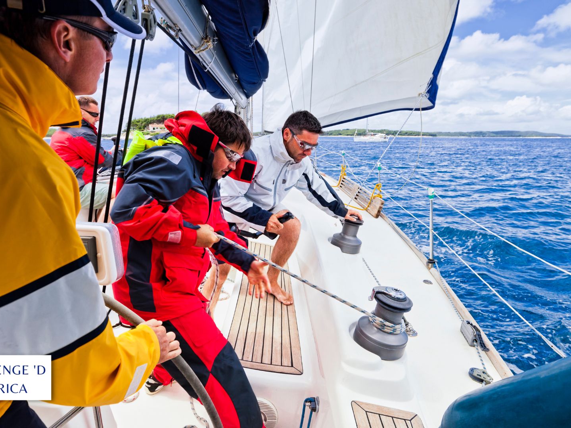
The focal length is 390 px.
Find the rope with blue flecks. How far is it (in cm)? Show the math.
Pixel: (324, 291)
Edges: (219, 235), (401, 331)
Apparent size = √((401 − 219)² + (331 − 235)²) = 206 px
Actual size ≈ 70.3 cm
Distance = focal length × actual size / apparent size = 390 × 70.3 / 206 = 133.1 cm
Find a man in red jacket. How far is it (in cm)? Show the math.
Pixel: (179, 253)
Edges: (175, 118), (227, 427)
Apparent size = √((227 − 175)² + (427 − 118)²) = 313 px
Actual size ≈ 102.6 cm
Distance = focal length × actual size / apparent size = 390 × 102.6 / 313 = 127.8 cm
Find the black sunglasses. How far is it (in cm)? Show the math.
Pixel: (89, 29)
Edges: (41, 15), (115, 41)
Apparent size = √((115 − 41)² + (41 − 15)²) = 78 px
Actual size ≈ 14.6 cm
Distance = focal length × actual size / apparent size = 390 × 14.6 / 78 = 73.0 cm
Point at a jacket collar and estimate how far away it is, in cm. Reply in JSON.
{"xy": [8, 76], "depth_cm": 60.7}
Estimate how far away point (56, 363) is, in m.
0.63
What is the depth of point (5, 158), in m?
0.57
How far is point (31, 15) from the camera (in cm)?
62.8
